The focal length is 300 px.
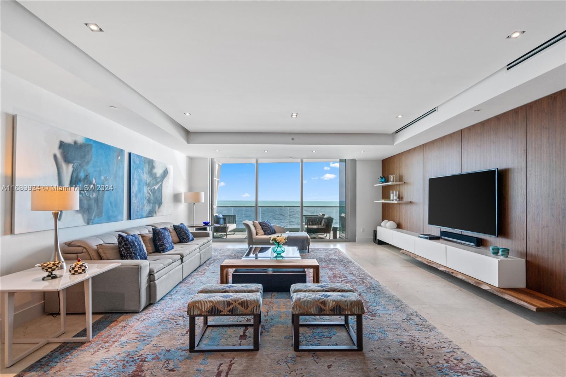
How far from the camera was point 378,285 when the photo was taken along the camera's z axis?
4.38 metres

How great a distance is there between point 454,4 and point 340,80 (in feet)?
5.09

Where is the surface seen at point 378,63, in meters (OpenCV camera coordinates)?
(0.98, -1.28, 3.12)

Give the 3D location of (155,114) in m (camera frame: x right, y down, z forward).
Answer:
(-1.98, -1.15, 4.73)

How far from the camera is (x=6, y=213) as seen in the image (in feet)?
9.25

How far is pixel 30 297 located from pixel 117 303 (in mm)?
802

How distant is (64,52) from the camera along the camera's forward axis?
8.75ft

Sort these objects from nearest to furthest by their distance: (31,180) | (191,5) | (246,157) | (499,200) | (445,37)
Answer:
(191,5)
(445,37)
(31,180)
(499,200)
(246,157)

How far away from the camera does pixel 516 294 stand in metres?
3.39

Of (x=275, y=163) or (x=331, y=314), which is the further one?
(x=275, y=163)

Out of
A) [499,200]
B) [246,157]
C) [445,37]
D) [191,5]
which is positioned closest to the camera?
[191,5]

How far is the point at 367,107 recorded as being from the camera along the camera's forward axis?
15.3 ft

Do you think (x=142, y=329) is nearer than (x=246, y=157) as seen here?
Yes

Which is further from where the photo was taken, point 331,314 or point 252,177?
point 252,177

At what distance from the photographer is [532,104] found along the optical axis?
3559mm

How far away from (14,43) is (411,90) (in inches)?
157

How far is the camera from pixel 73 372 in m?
2.22

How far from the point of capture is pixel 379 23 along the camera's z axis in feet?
7.86

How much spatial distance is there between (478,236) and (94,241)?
5.22 m

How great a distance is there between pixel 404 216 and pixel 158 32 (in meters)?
6.49

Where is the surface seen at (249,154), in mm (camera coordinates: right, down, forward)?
(-863, -890, 7859)

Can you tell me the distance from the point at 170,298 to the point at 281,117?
10.8 ft

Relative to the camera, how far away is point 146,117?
4.39 metres
